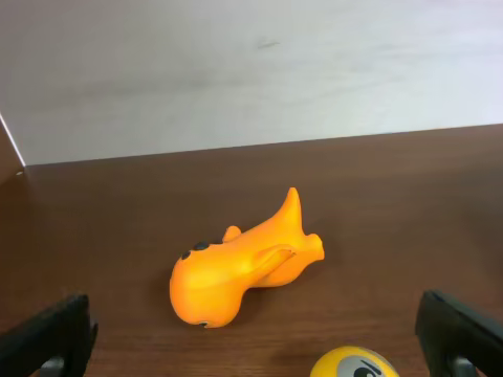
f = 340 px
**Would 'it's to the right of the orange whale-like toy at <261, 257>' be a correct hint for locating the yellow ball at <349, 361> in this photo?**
Yes

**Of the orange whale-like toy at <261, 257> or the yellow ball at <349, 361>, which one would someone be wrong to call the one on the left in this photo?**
The yellow ball

